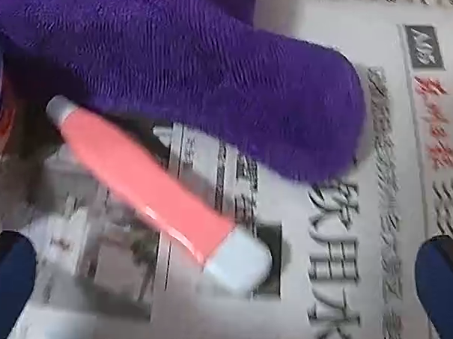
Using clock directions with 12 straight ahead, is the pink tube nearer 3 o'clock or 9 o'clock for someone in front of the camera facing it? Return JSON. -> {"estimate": "3 o'clock"}
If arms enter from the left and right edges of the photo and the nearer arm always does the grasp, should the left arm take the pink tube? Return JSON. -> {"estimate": "yes"}
